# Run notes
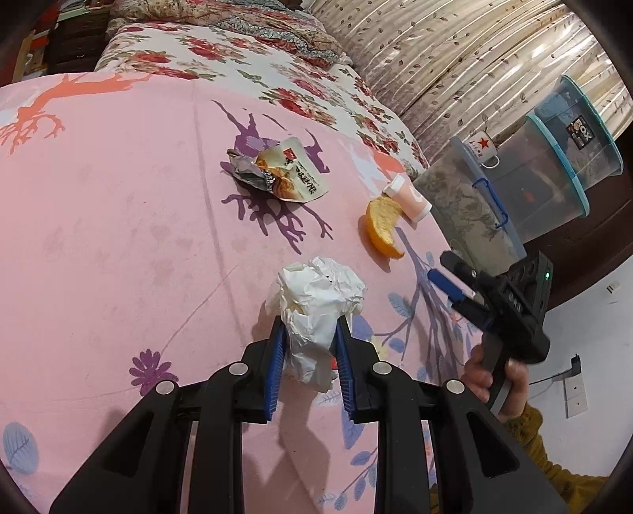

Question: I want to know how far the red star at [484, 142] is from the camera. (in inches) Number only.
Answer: 20.3

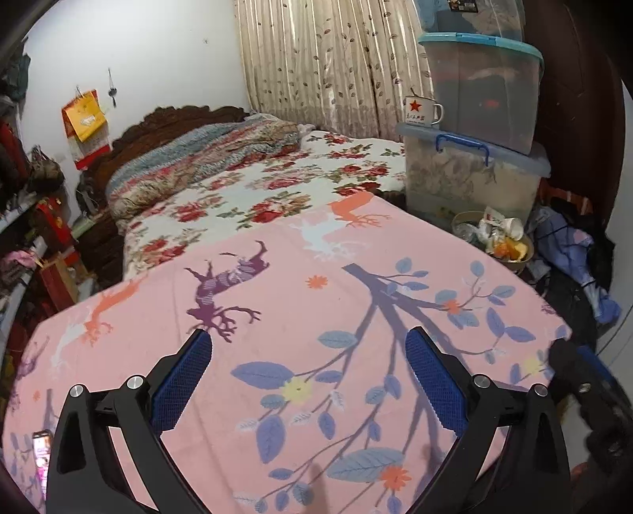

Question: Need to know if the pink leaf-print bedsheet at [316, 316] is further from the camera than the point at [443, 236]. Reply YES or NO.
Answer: NO.

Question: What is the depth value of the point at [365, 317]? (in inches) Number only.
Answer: 12.0

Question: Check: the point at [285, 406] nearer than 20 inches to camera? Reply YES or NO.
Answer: YES.

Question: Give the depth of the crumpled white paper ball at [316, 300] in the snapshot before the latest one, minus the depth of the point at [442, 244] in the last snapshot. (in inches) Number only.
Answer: -11.6

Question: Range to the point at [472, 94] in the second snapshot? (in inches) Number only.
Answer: 16.1

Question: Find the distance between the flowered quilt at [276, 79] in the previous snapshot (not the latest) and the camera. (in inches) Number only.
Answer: 24.0

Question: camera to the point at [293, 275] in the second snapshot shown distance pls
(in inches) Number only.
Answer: 15.6

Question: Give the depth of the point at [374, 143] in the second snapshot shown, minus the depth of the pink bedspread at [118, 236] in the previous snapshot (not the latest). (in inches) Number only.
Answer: 44.4

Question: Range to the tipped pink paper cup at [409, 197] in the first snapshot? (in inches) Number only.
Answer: 14.8

